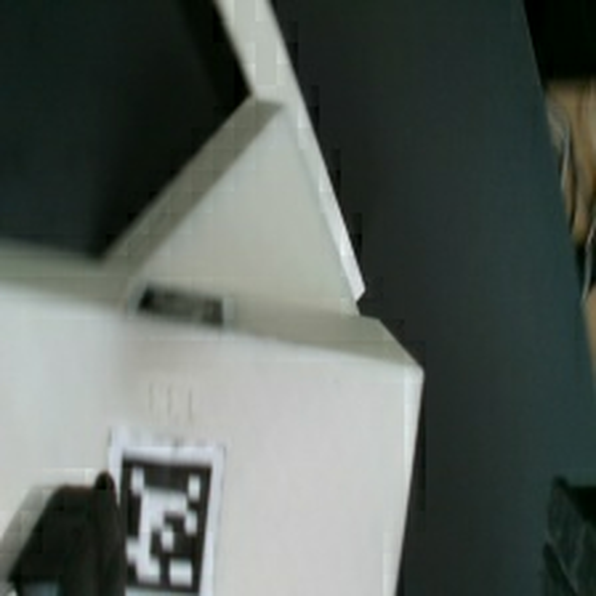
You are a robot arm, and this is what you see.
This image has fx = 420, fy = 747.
### Does the surface at column 278, row 278 or the surface at column 435, row 254 sit farther from the camera?
The surface at column 435, row 254

